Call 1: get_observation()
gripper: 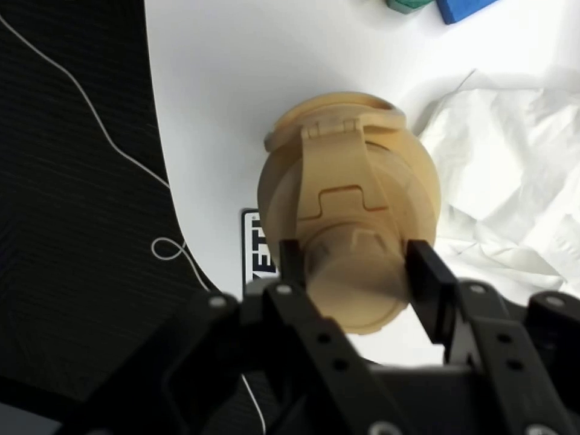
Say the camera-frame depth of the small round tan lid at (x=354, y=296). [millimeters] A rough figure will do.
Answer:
161 mm.
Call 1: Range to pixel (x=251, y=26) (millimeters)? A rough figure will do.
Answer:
375 mm.
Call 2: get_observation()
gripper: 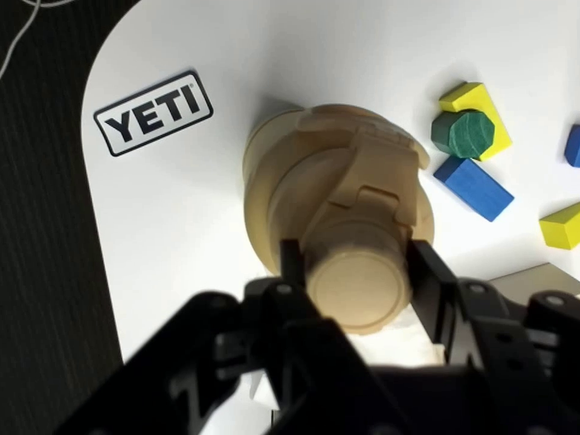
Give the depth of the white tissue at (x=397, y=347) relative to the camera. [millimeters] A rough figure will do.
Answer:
425 mm.
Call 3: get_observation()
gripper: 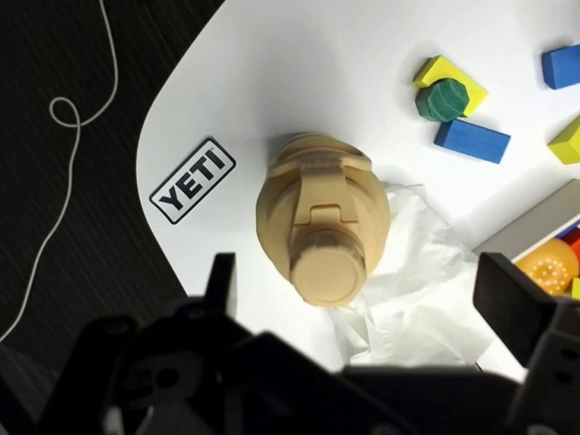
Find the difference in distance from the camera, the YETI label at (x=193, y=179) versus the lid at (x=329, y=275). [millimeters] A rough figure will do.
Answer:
262 mm.
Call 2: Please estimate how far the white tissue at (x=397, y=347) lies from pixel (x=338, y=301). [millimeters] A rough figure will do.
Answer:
294 mm.
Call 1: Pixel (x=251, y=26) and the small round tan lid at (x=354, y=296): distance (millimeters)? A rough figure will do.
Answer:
292 mm.
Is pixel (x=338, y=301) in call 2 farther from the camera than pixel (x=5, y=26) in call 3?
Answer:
Nope.
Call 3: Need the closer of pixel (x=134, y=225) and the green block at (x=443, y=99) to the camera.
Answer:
The green block at (x=443, y=99).
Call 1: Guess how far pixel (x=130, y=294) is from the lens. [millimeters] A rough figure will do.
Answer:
1382 mm.
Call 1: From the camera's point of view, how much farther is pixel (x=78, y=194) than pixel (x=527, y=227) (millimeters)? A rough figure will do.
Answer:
931 mm.
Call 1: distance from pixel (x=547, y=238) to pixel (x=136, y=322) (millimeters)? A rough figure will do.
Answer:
1311 mm.
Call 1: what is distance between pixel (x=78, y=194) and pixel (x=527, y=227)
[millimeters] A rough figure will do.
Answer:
1230 mm.
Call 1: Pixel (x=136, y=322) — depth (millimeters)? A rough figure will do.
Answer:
1415 mm.
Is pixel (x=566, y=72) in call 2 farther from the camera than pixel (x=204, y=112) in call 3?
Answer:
Nope.
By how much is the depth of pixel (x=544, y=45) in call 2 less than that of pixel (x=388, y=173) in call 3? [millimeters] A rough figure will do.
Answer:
91 mm.
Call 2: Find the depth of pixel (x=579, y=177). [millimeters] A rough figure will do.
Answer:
429 mm.
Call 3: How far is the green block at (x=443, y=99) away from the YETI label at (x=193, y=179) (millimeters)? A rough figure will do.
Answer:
266 mm.
